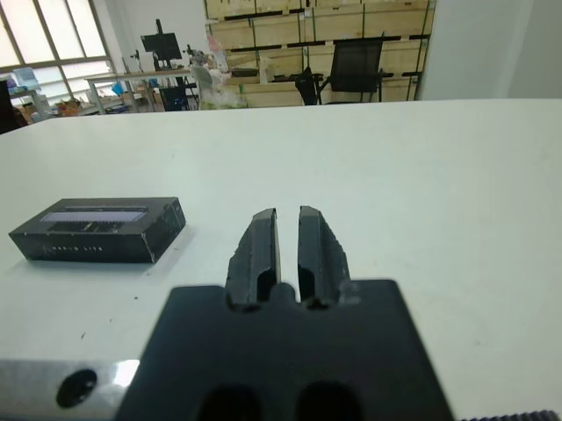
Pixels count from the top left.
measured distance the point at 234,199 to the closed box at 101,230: 11.5cm
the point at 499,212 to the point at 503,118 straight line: 36.4cm
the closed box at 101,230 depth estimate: 18.6cm
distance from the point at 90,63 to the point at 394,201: 507.2cm
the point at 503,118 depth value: 45.5cm
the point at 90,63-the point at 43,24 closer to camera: the point at 43,24
